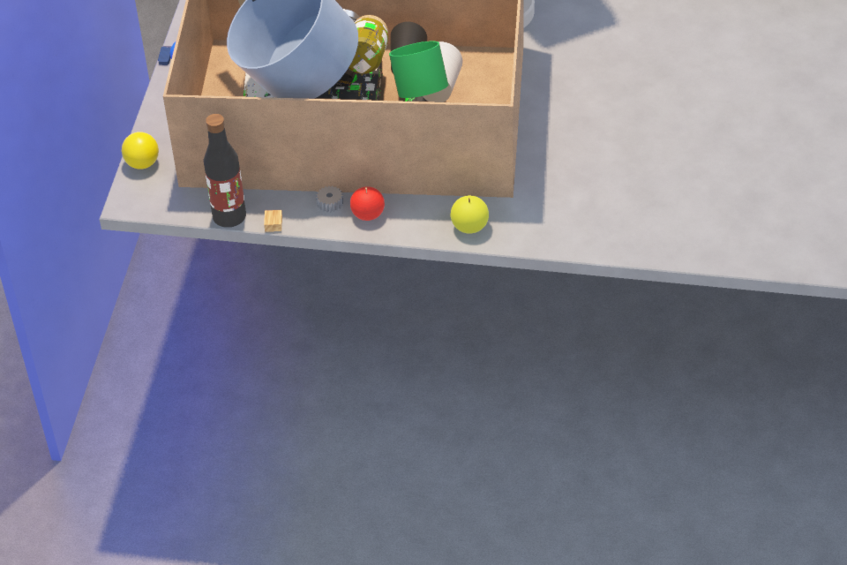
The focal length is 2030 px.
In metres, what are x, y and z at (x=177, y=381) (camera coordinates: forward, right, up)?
(4.289, -0.519, -0.210)

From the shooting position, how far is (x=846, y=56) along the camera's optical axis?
12.512 ft

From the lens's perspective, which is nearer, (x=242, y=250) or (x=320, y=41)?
(x=320, y=41)

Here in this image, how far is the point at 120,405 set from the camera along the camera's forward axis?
4.251m

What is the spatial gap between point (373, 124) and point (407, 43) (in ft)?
0.903

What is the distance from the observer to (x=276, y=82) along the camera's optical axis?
346.8 centimetres

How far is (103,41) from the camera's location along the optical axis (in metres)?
4.175

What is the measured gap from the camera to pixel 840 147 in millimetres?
3652

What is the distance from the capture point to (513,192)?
3586mm

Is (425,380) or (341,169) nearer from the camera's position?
(341,169)

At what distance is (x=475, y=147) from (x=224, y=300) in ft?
3.603

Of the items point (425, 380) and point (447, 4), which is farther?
point (425, 380)

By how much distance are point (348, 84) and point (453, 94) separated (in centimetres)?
21.1

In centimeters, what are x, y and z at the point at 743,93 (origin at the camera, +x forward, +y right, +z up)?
(375.7, 59.1, 35.0)

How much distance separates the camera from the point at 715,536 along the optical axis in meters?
3.978

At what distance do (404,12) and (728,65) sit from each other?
0.615 metres

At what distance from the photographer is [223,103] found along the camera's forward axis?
3.482 metres

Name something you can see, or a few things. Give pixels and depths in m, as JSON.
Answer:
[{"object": "jar", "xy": [370, 44], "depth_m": 3.564}, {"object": "plug", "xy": [164, 56], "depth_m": 3.866}]
